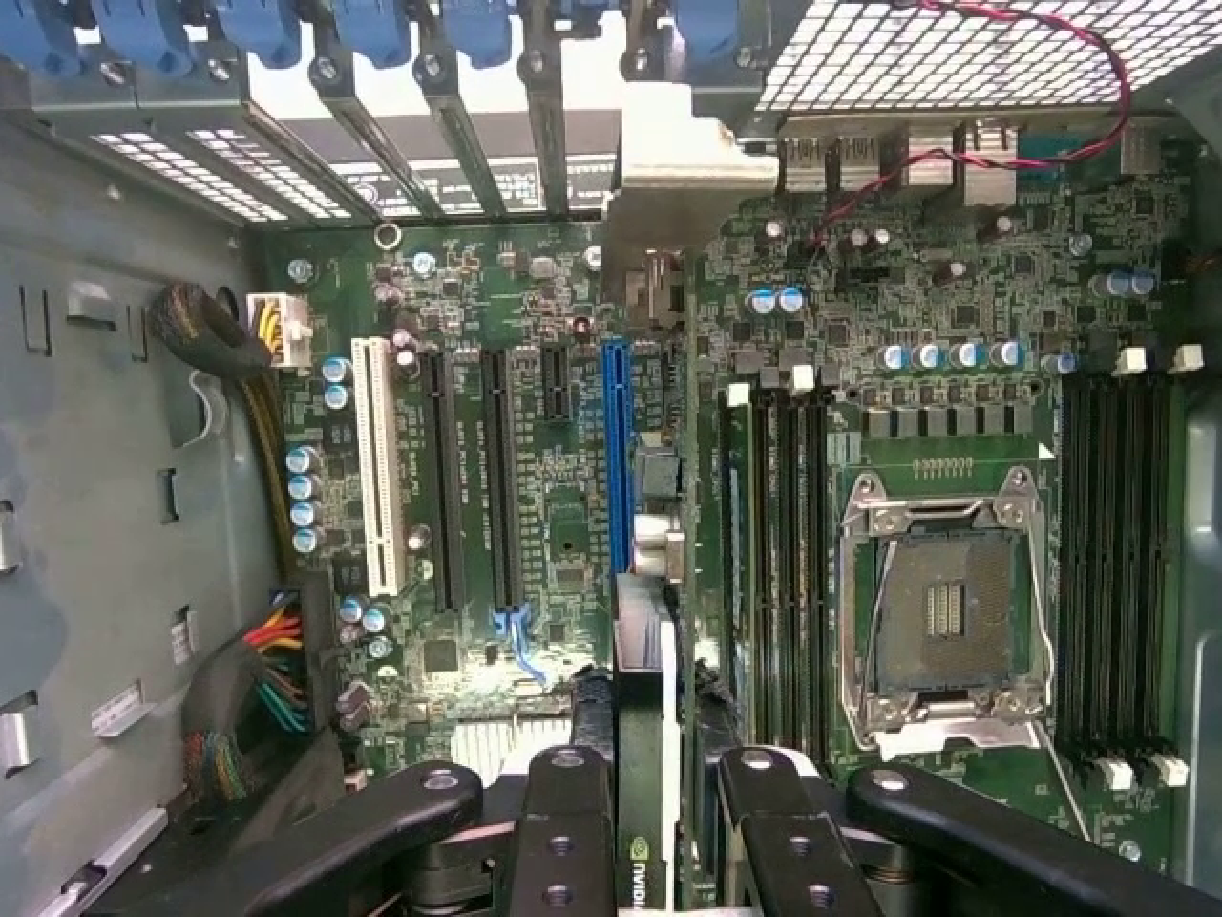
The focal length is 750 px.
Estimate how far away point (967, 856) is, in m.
0.09
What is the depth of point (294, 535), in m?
0.25
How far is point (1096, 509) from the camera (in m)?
0.27
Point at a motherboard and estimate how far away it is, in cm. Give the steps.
Position in the image: (898, 405)
Opposite edges: (334, 589), (1180, 506)
Span in the image = sqrt((1180 - 334)**2 + (589 - 506)**2) = 850 px
Real span ~ 30.5 cm
Depth = focal length * real span / span in the image = 750 * 30.5 / 850 = 26.9 cm
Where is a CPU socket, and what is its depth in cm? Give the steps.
Position in the image: (944, 619)
Opposite edges: (939, 496), (948, 741)
Span in the image = sqrt((948 - 939)**2 + (741 - 496)**2) = 245 px
Real span ~ 8.8 cm
Depth = focal length * real span / span in the image = 750 * 8.8 / 245 = 26.9 cm
